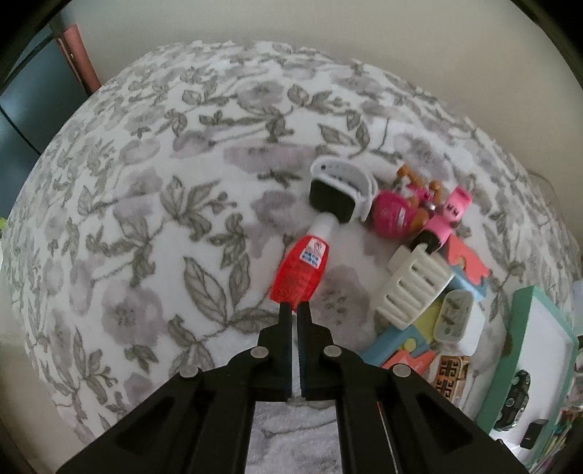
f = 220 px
(1) Looking at the picture, what's the actual width of the white smartwatch in millimeters?
Solution: Roughly 48 mm.
(2) Which is closer to where the photo was taken from, the white smartwatch or the pink figure toy near x=436, y=232?
Solution: The pink figure toy.
(3) Depth reading at the grey floral blanket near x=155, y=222 in millimeters?
Solution: Roughly 172 mm.
